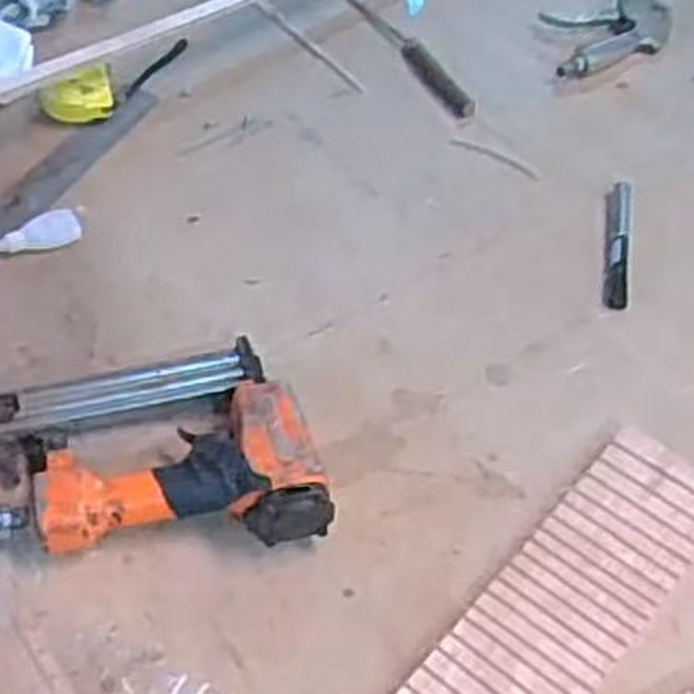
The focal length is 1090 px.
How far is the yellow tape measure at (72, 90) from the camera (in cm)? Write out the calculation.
Edges: (38, 98), (115, 98)
Physical size across the line of sight ≈ 7.4 cm
Size in pixels = 115 - 38 = 77 px
Depth = focal length × physical size / size in pixels = 1090 × 7.4 / 77 = 104.8 cm
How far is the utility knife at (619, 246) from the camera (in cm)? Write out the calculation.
Edges: (620, 181), (615, 310)
Physical size across the line of sight ≈ 11.1 cm
Size in pixels = √((620 - 615)² + (310 - 181)²) = 129 px
Depth = focal length × physical size / size in pixels = 1090 × 11.1 / 129 = 93.8 cm
